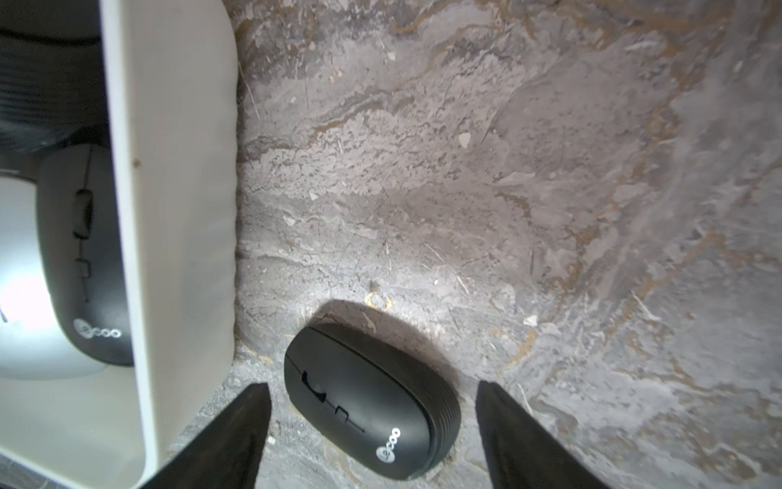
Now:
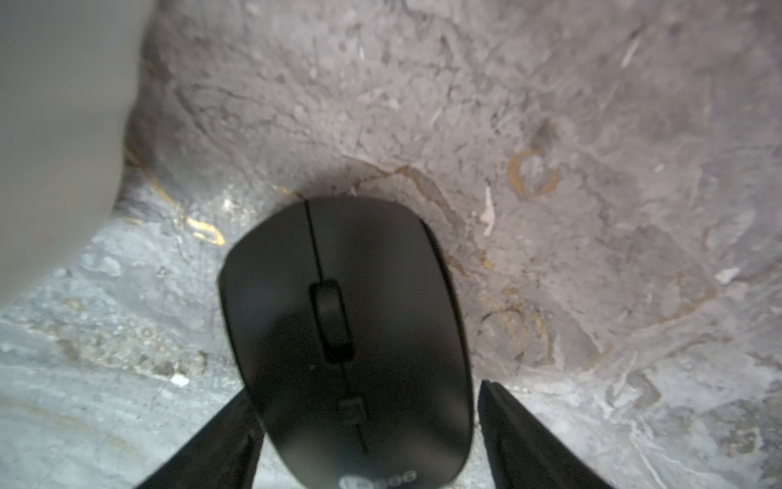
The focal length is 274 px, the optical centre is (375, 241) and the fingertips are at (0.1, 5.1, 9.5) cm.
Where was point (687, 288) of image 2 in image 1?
[511, 334]
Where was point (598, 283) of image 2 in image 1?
[452, 344]
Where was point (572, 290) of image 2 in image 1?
[439, 352]
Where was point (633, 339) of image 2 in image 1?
[507, 374]
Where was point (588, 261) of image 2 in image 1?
[436, 333]
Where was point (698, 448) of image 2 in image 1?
[674, 472]
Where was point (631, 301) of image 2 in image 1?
[482, 350]
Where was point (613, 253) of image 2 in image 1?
[446, 326]
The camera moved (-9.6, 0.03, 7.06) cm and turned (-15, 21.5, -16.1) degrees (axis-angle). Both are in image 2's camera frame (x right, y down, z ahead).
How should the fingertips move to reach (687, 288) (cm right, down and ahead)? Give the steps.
In image 1: (511, 334)
Lens distortion: small
Corrected for the turn = (511, 334) rotated by (15, -21.5, 16.1) degrees = (378, 270)
Shift in x = 378 - 687 = -309 px
Pixels from centre = 378 - 375 = 3 px
Depth = (focal length · move right - pixels from centre · move ahead) / shift = (274 · (-9.6) - 3 · 7.06) / (-309) = (-2630.4 - 21.18) / (-309) = -2651.58 / (-309) = 8.6 cm
Right of the camera = (x - centre x) · depth / focal length = (687 - 375) · 8.6 / 274 = 9.8 cm
Down from the camera = (y - centre y) · depth / focal length = (288 - 241) · 8.6 / 274 = 1.5 cm
Offset = (right, down, depth) - fingertips = (9.8, 1.5, 8.6) - (0.1, 5.1, 9.5) = (9.7, -3.6, -0.9) cm
Between the fingers? no
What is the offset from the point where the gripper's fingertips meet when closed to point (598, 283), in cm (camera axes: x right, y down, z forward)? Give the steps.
In image 1: (452, 344)
Lens distortion: small
Corrected for the turn = (452, 344) rotated by (15, -21.5, 16.1) degrees = (327, 269)
Shift in x = 327 - 598 = -271 px
Pixels from centre = 327 - 375 = -48 px
Depth = (focal length · move right - pixels from centre · move ahead) / shift = (274 · (-9.6) - (-48) · 7.06) / (-271) = (-2630.4 - (-338.88)) / (-271) = -2291.52 / (-271) = 8.5 cm
Right of the camera = (x - centre x) · depth / focal length = (598 - 375) · 8.5 / 274 = 6.9 cm
Down from the camera = (y - centre y) · depth / focal length = (283 - 241) · 8.5 / 274 = 1.3 cm
Offset = (right, down, depth) - fingertips = (6.9, 1.3, 8.5) - (0.1, 5.1, 9.5) = (6.8, -3.8, -1.0) cm
Between the fingers? no
